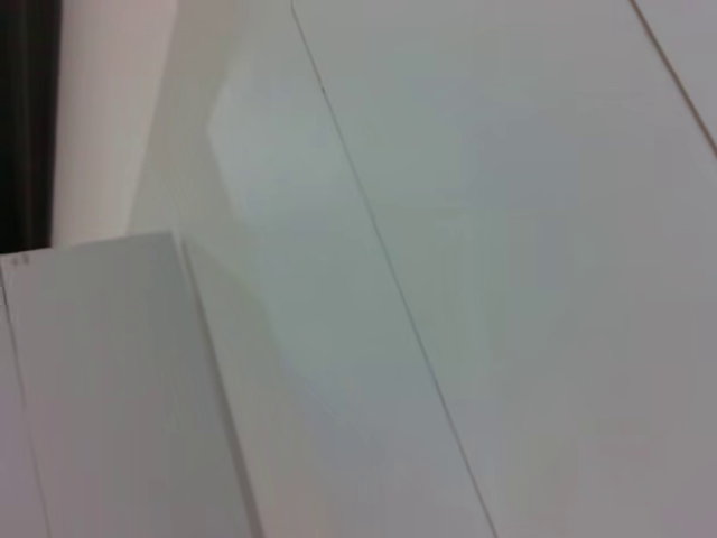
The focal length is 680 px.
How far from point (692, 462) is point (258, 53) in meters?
0.713

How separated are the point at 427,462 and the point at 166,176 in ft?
2.921

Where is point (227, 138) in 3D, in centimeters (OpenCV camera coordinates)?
(-21.5, -20.6, 105.8)

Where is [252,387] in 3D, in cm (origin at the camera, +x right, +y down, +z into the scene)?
(-19.3, 19.8, 115.7)

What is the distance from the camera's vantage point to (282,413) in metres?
1.055

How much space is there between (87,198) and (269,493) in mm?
1276

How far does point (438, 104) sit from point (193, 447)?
981mm

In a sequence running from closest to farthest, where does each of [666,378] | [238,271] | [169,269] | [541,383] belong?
[666,378]
[541,383]
[238,271]
[169,269]

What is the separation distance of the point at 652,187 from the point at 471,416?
287mm

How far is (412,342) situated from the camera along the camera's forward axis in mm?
710

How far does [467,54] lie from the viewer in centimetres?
57.2

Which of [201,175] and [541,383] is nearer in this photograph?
[541,383]

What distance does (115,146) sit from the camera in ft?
5.478

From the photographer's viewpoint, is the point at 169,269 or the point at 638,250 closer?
the point at 638,250

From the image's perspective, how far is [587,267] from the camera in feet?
1.651

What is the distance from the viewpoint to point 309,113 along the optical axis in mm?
819

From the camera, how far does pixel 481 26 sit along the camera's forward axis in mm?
554

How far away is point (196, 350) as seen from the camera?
4.677 ft

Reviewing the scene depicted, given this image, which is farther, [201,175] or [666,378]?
[201,175]

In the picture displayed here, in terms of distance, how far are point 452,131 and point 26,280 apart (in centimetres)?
114.6

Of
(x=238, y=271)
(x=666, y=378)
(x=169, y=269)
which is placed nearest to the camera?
(x=666, y=378)

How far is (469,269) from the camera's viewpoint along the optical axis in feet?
2.013

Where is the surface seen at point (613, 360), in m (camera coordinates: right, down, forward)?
(0.180, 0.065, 0.496)
